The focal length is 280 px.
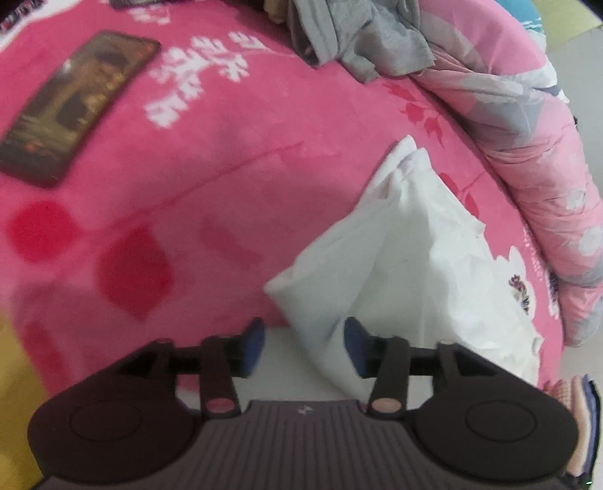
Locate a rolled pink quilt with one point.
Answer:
(543, 181)

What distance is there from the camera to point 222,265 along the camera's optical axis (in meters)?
0.172

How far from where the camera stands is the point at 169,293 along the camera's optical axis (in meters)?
0.152

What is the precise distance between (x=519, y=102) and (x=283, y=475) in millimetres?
590

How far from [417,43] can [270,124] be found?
342 millimetres

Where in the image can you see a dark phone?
(75, 105)

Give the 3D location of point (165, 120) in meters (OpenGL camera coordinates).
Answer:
(-0.100, 0.107, -0.169)

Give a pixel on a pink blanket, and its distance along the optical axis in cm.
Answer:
(263, 158), 20.6 cm

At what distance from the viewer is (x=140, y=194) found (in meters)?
0.153

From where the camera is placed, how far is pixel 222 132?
19.3 centimetres

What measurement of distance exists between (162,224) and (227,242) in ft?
0.143

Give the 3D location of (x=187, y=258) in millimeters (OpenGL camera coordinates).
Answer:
(-70, 6, -162)

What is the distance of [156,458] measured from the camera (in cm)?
4.1

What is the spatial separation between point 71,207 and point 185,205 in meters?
0.078

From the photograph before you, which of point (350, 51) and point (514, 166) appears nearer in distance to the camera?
point (350, 51)

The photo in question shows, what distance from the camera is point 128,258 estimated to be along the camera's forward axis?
0.468 feet

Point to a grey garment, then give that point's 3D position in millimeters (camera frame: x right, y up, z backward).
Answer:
[350, 34], at (61, 303, -272)

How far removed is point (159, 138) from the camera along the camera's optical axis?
165mm

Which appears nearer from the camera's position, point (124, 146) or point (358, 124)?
point (124, 146)

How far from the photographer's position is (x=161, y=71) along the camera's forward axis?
0.567ft

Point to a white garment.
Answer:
(407, 264)
